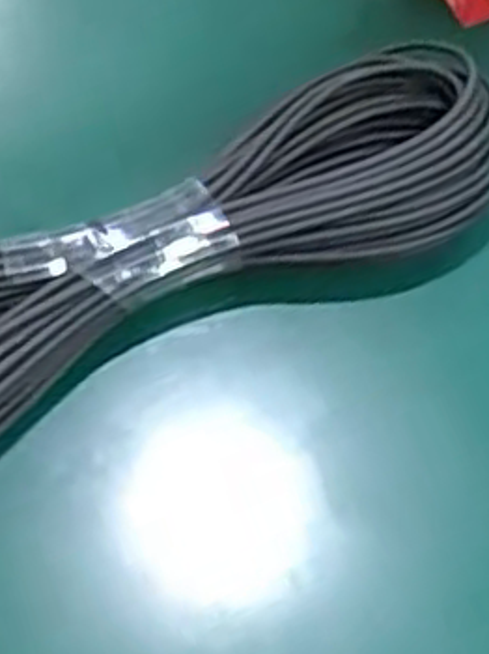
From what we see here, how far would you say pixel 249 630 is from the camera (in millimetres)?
642

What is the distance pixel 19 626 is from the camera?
0.627 metres

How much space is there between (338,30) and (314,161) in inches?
7.13

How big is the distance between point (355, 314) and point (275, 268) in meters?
0.057

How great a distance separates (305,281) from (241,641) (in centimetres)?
20.6

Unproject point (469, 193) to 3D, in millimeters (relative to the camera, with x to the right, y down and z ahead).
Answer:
(135, -80, 694)

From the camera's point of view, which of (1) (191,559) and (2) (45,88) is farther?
(2) (45,88)

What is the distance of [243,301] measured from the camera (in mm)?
697

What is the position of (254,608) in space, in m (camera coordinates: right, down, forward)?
(0.005, 0.150, 0.648)

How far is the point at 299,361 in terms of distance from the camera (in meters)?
0.697

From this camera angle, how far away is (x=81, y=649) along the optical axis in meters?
0.628

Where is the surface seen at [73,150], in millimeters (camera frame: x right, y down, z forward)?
(-129, -133, 860)

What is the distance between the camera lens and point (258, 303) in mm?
699

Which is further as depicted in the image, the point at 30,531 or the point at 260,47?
the point at 260,47

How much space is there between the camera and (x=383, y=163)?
69.5 cm

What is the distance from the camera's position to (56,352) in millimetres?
662

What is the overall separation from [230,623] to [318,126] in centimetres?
29.1

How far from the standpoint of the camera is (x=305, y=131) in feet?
2.297

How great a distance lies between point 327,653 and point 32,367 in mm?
221

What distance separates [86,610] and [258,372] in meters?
0.164

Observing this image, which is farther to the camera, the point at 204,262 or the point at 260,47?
the point at 260,47
